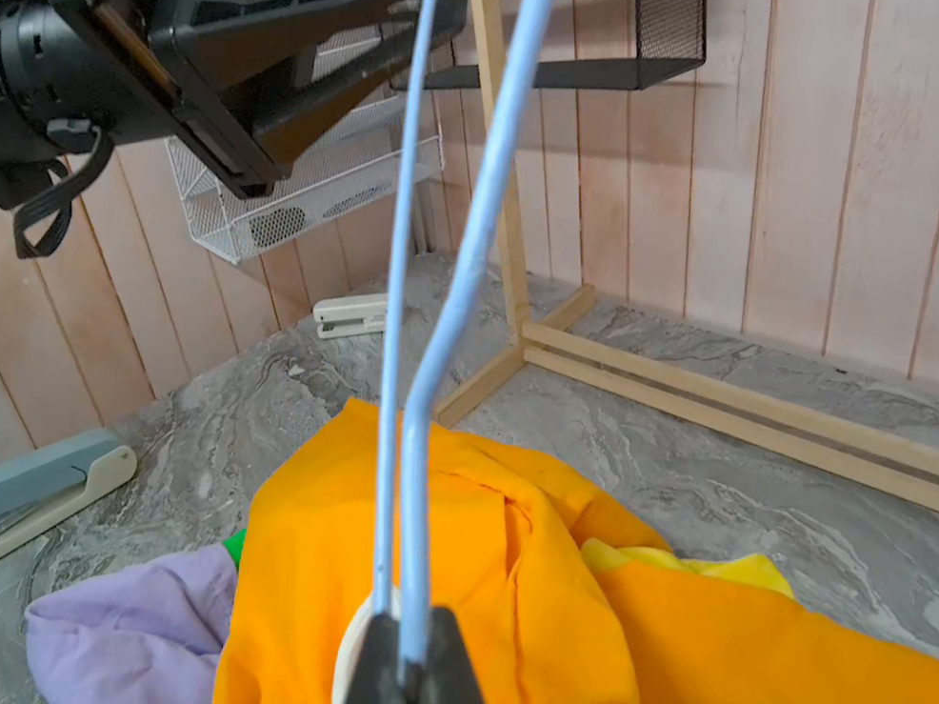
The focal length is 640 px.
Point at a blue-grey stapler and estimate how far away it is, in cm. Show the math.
Location: (24, 496)
Opposite edges: (21, 456), (58, 522)
Span in pixels = sqrt((58 - 21)**2 + (522 - 456)**2) = 76 px
Actual span ~ 6.5 cm
Distance = focal length * actual span / span in pixels = 640 * 6.5 / 76 = 54.7 cm
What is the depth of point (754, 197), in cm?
63.2
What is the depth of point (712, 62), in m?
0.618
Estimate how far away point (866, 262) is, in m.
0.575
